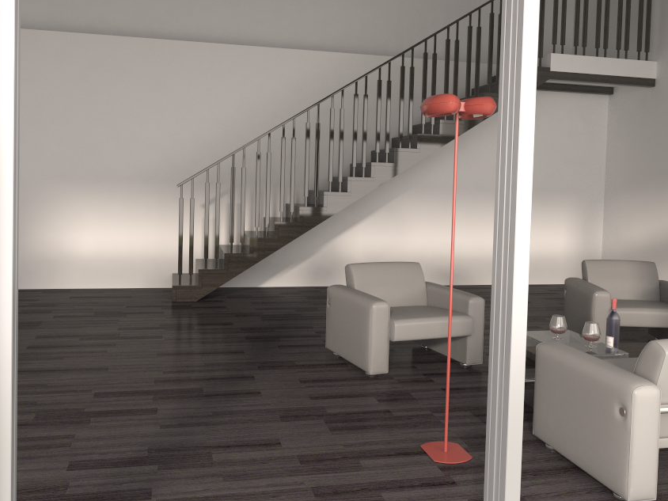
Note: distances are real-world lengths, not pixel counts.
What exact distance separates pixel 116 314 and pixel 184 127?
2647 mm

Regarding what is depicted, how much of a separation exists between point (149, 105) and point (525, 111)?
22.7ft

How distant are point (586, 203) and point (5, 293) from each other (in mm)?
9085

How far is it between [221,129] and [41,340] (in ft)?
12.2

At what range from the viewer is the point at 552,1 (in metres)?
10.5

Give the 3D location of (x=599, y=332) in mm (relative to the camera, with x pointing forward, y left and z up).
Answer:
(4440, -1683, -521)

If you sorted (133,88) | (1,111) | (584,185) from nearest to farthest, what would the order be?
(1,111) < (133,88) < (584,185)

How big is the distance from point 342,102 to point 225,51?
172cm

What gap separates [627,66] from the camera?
864cm

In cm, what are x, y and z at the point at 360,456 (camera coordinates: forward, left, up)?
(354, -13, -102)

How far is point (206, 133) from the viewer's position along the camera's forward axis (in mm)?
8562

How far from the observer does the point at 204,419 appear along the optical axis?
4034mm

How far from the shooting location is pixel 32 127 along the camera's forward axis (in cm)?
812

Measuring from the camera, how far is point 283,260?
8937mm

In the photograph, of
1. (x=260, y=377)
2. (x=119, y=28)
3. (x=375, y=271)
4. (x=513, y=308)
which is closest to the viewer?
(x=513, y=308)

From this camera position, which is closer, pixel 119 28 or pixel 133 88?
pixel 133 88

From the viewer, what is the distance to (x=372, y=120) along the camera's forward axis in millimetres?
9011

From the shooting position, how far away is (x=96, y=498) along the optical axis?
304 centimetres

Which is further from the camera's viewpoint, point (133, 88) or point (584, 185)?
point (584, 185)

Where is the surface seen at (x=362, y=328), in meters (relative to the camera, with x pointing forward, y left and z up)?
(4.97, -0.20, -0.54)

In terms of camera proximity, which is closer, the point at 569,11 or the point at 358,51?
the point at 358,51

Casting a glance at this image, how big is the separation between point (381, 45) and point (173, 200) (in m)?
3.78

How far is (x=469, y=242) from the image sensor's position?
948 centimetres
